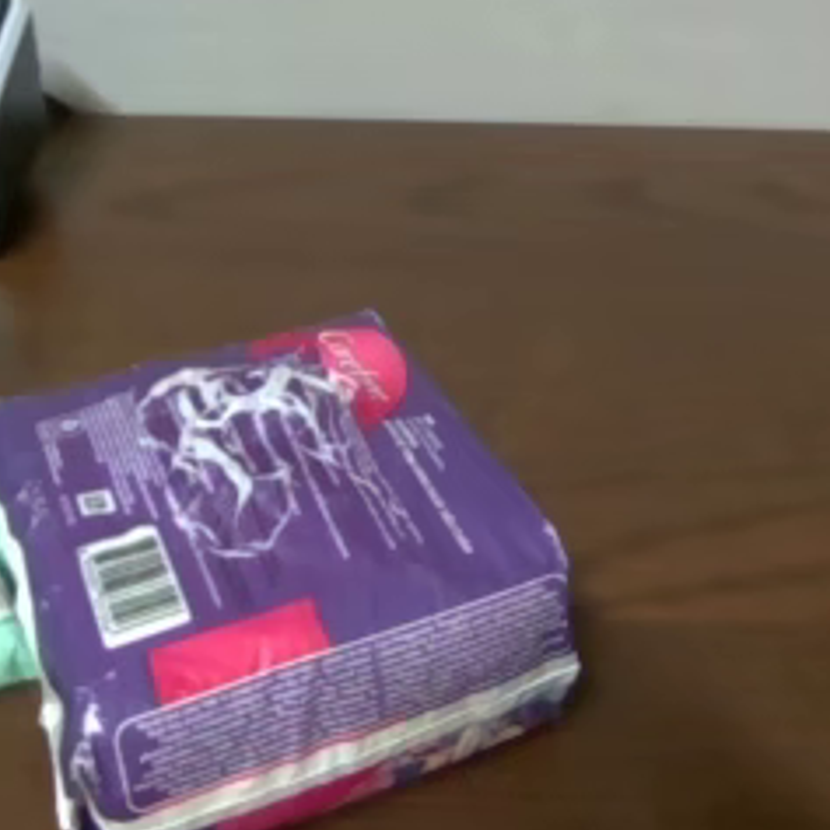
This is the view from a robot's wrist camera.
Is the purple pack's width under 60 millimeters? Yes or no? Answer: no
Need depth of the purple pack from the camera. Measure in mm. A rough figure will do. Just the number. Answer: 244
